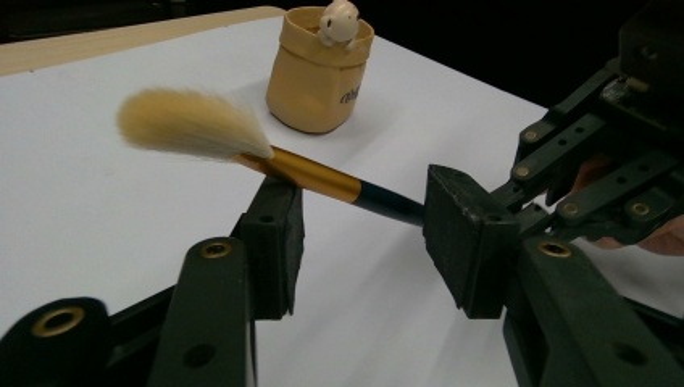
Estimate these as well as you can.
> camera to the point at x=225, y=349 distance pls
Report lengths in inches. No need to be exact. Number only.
2
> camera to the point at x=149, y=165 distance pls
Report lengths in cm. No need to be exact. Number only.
23
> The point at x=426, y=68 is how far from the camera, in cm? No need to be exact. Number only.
46
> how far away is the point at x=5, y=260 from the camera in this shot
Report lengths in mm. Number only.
162
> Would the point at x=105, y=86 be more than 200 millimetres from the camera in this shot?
yes
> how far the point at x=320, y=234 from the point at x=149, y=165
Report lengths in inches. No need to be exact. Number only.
5
